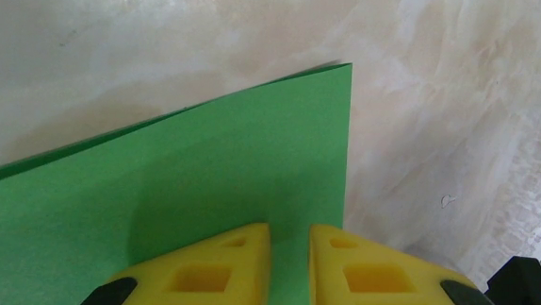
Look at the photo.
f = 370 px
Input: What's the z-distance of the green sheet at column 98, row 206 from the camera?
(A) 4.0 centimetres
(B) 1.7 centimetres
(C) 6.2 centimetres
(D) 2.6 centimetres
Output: C
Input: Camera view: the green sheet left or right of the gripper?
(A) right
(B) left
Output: B
